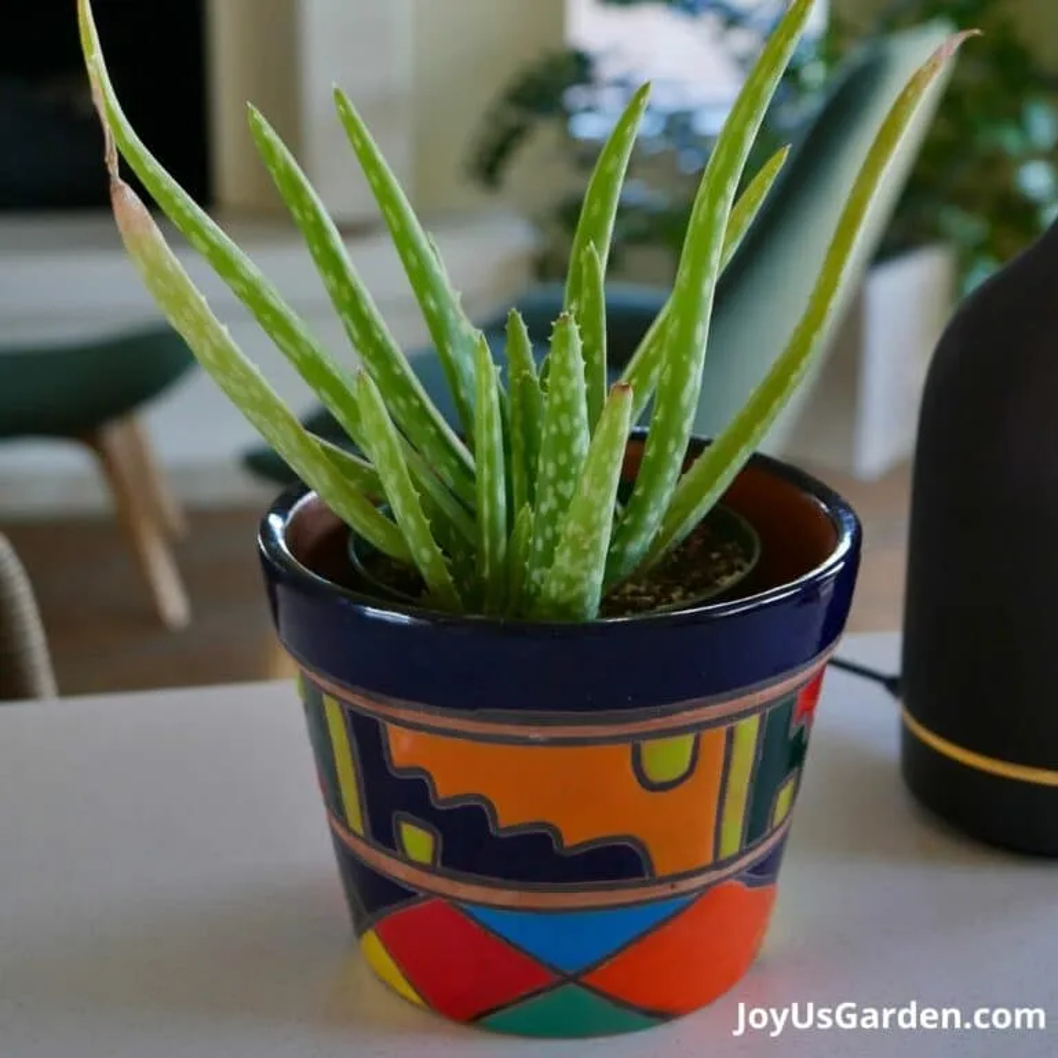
- I want the one farther from the camera, point 171,748 or point 380,835.
- Point 171,748
- What's farther from the viewpoint: the black cord or the ceramic talavera pot?
- The black cord
- Give the depth of point 451,540 relative to the camera. Roughly is fine.
- Approx. 23 inches
- depth from camera for point 1053,879
Roughly is fine.
- Approx. 25 inches
